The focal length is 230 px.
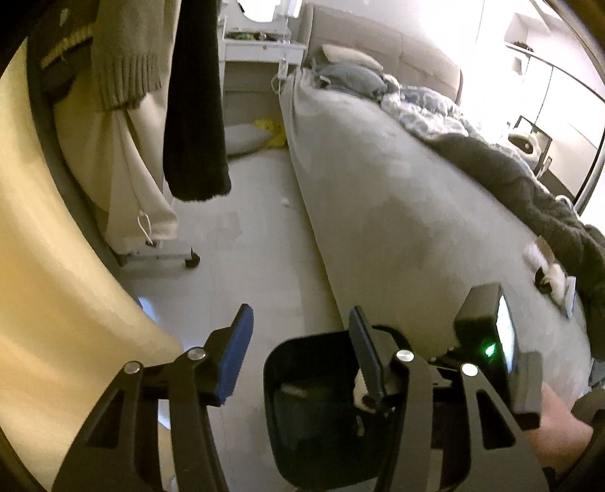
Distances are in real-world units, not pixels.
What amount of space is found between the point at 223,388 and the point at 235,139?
1224mm

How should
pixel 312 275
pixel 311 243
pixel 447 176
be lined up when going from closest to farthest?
pixel 447 176
pixel 312 275
pixel 311 243

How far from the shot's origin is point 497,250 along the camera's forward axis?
10.10 inches

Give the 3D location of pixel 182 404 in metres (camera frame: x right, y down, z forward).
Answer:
(-0.035, 0.045, 0.050)

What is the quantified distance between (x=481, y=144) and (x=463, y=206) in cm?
25.1

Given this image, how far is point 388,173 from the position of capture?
1.330 ft

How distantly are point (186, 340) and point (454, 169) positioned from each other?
0.788 metres

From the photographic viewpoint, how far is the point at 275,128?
1.325m

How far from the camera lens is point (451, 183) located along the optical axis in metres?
0.377

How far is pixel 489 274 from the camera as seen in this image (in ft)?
0.743

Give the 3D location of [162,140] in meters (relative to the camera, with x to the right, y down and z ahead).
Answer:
(-0.221, -0.177, 0.293)

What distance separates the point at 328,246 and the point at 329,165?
23.2 cm

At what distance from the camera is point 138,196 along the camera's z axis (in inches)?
11.40

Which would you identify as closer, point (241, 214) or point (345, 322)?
point (345, 322)

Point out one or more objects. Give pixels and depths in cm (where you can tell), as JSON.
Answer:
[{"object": "dark blanket", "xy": [529, 182]}, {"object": "white wad", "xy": [362, 394]}, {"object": "floor cushion", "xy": [242, 138], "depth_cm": 110.9}, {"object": "bed", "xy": [397, 189], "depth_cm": 37.5}, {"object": "yellow panel", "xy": [57, 265]}, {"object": "white scrap", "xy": [284, 201], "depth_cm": 93.6}]

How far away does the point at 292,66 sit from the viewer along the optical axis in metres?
1.121

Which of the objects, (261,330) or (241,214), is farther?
(241,214)

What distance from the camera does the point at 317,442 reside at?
14.80 inches
